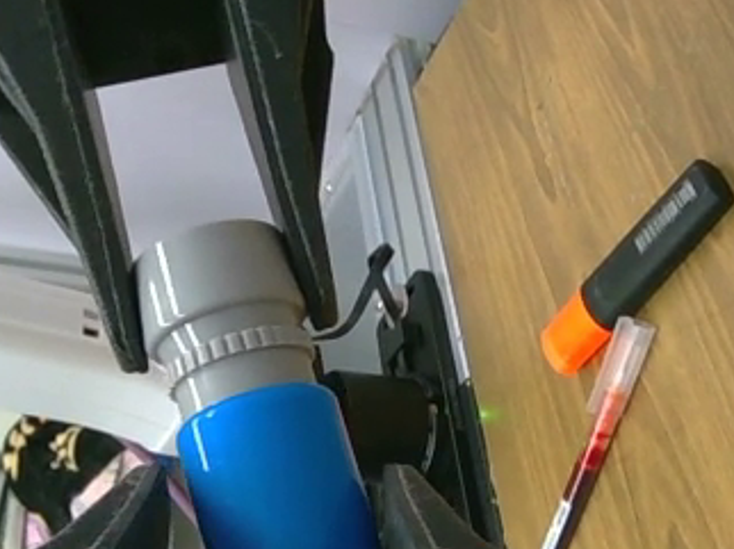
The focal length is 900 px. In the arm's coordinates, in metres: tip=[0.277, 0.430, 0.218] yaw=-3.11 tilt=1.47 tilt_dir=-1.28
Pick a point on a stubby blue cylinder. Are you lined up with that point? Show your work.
Stubby blue cylinder: pixel (286, 518)
Where the gripper would land if it went straight down: right of the image
Offset right in the image ≈ 0.016 m (as if seen from straight overhead; perspective puts the point's pixel left of the landing spot)
Offset up in the image ≈ -0.011 m
Image right, in the arm's axes = (cos(yaw), sin(yaw)) = (cos(-3.11), sin(-3.11)) = (-1.000, -0.032)
Image up, in the arm's axes = (-sin(yaw), cos(yaw)) = (0.032, -1.000)
Move = offset right × image right + offset up × image up = 0.016 × (-1.000, -0.032) + (-0.011) × (0.032, -1.000) = (-0.016, 0.010) m
New position = tip + move = (0.277, 0.430) + (-0.016, 0.010) = (0.261, 0.440) m
Length of the move = √((-0.016)² + 0.010²) = 0.019 m
Lined up (within 0.02 m)? 0.019 < 0.02, so yes
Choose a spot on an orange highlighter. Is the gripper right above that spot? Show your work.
Orange highlighter: pixel (696, 201)
Where the gripper would land if it went straight down: right of the image
Offset right in the image ≈ -0.066 m
Offset up in the image ≈ 0.144 m
Image right, in the arm's axes = (cos(yaw), sin(yaw)) = (cos(-3.11), sin(-3.11)) = (-1.000, -0.032)
Image up, in the arm's axes = (-sin(yaw), cos(yaw)) = (0.032, -1.000)
Move = offset right × image right + offset up × image up = -0.066 × (-1.000, -0.032) + 0.144 × (0.032, -1.000) = (0.071, -0.142) m
New position = tip + move = (0.277, 0.430) + (0.071, -0.142) = (0.348, 0.288) m
Length of the move = √(0.071² + (-0.142)²) = 0.159 m
Lined up (within 0.02 m)? 0.159 ≥ 0.02, so no
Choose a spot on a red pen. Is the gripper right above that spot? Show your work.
Red pen: pixel (630, 347)
Where the gripper would land if it went straight down: right of the image
Offset right in the image ≈ -0.119 m
Offset up in the image ≈ 0.109 m
Image right, in the arm's axes = (cos(yaw), sin(yaw)) = (cos(-3.11), sin(-3.11)) = (-1.000, -0.032)
Image up, in the arm's axes = (-sin(yaw), cos(yaw)) = (0.032, -1.000)
Move = offset right × image right + offset up × image up = -0.119 × (-1.000, -0.032) + 0.109 × (0.032, -1.000) = (0.122, -0.105) m
New position = tip + move = (0.277, 0.430) + (0.122, -0.105) = (0.399, 0.325) m
Length of the move = √(0.122² + (-0.105)²) = 0.161 m
Lined up (within 0.02 m)? 0.161 ≥ 0.02, so no
